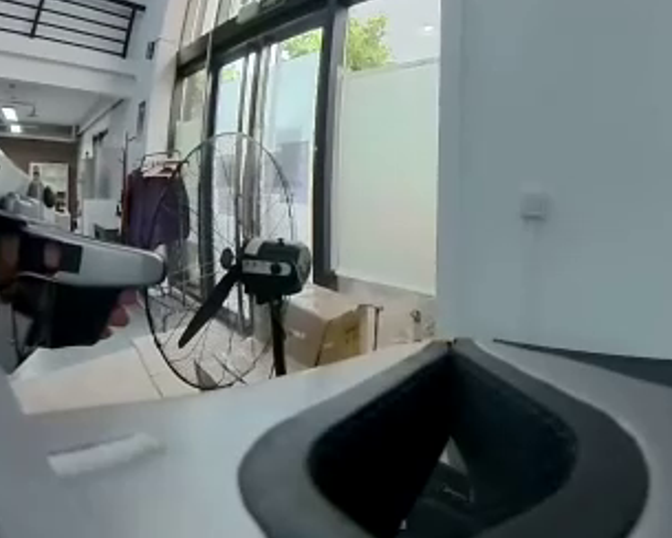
Which of the two, the spot at pixel column 208, row 184 or the spot at pixel column 567, row 87, is further from the camera?
the spot at pixel column 208, row 184
How much distance lies between the spot at pixel column 208, row 184 and the spot at pixel column 157, row 243, point to point?
76.7 centimetres
Work out how far the spot at pixel column 512, row 179 is from the spot at pixel column 382, row 197.
85.7 centimetres
